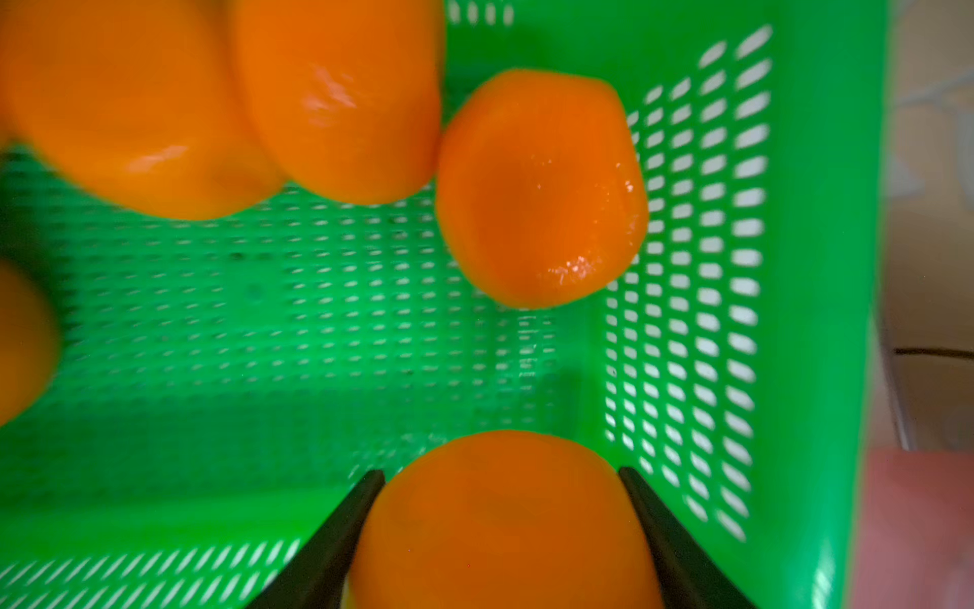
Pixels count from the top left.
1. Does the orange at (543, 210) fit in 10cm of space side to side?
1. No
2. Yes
2.
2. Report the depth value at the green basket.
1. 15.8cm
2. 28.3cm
1.
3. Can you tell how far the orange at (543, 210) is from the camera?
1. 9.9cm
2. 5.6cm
1.
